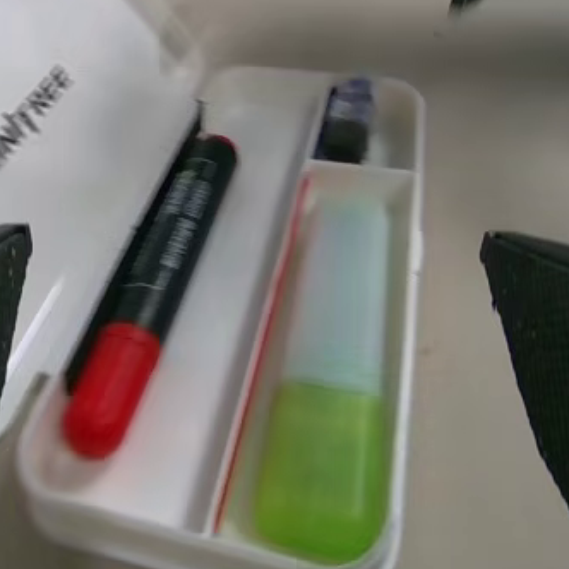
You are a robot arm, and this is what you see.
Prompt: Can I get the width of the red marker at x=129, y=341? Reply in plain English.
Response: I'd say 1.6 cm.

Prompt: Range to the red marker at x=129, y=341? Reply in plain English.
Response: Looks like 17.0 cm.

